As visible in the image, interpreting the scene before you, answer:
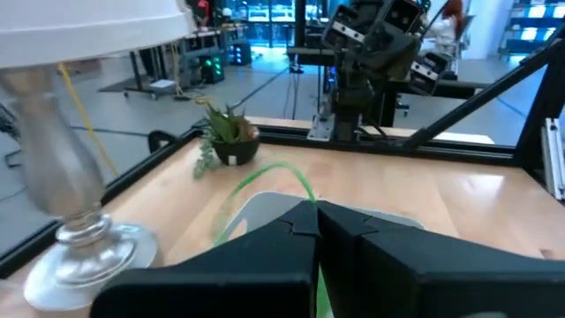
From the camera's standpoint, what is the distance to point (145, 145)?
2663 mm

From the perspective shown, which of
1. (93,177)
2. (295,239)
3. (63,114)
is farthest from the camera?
(93,177)

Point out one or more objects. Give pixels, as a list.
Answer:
- light-green rubber band (281, 173)

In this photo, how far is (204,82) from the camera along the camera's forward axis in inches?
167.76

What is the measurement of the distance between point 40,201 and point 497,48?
4974 millimetres

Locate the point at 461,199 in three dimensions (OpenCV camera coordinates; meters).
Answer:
(0.294, 0.061, 0.472)

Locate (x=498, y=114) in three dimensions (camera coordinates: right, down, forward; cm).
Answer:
(215.9, -48.4, 286.0)

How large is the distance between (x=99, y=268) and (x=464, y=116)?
2.094 ft

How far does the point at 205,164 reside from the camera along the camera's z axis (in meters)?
0.561

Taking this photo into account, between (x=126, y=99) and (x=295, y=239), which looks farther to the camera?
(x=126, y=99)

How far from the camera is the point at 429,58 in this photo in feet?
1.376

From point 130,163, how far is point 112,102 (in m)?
2.015

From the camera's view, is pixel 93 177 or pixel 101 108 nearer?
pixel 93 177

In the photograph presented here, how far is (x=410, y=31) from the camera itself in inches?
16.58

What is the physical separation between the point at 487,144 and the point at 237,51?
4.400m

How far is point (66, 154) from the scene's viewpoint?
0.250m

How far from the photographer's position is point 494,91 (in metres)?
0.525

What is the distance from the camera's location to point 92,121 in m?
3.219
